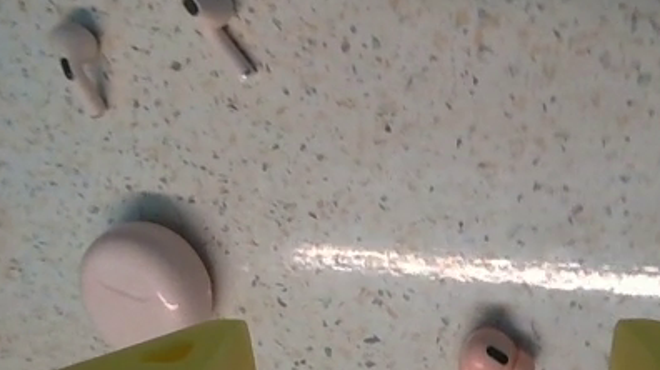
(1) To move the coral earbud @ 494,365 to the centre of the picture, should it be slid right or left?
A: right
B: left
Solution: B: left
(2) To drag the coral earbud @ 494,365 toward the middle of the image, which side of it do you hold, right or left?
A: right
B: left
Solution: B: left
